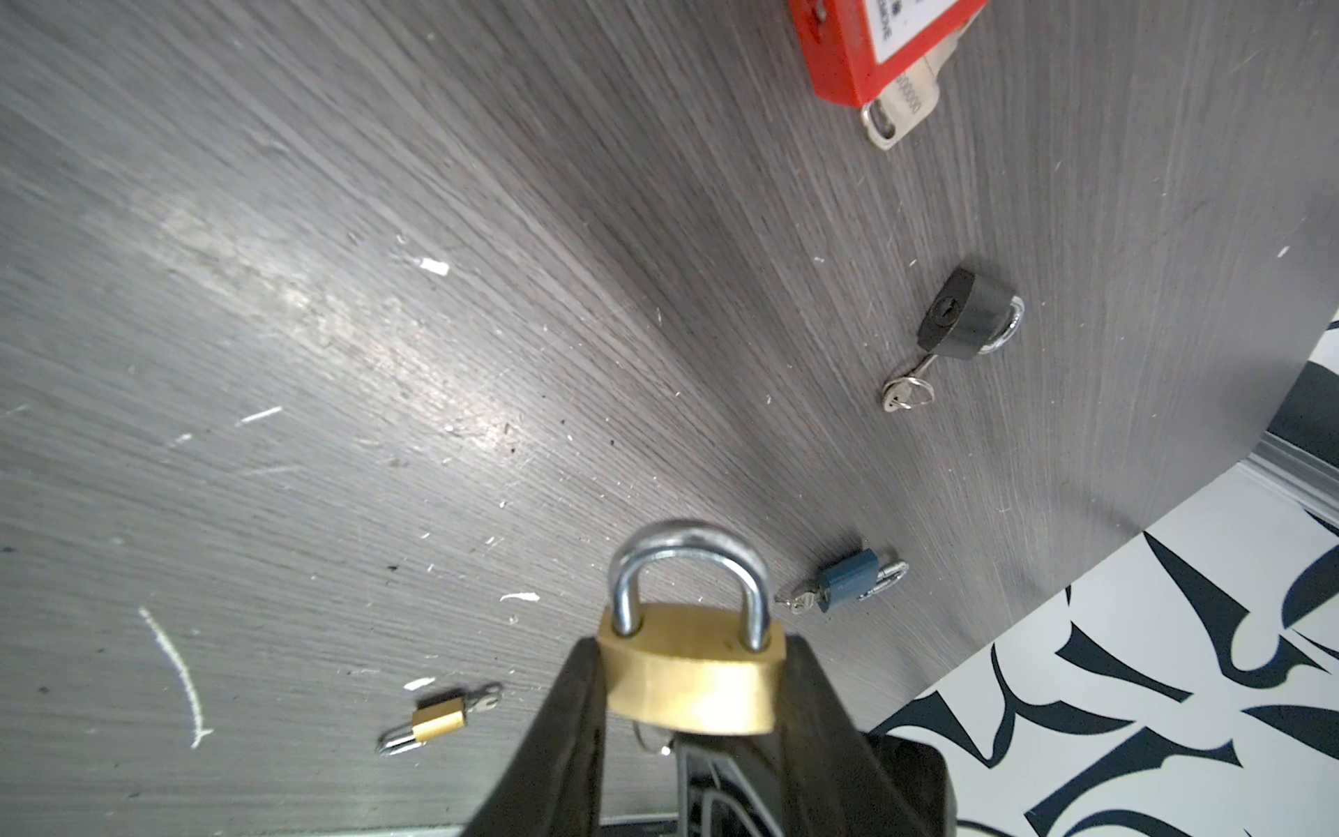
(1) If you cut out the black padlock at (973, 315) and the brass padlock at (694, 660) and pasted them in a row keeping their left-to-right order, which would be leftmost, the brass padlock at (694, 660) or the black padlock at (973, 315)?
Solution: the brass padlock
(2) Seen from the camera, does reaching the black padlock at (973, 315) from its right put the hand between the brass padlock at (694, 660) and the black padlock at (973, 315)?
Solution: no
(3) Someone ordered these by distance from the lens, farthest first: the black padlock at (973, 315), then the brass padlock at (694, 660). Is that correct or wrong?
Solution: correct
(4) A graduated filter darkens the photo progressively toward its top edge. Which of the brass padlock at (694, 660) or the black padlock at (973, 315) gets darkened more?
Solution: the black padlock
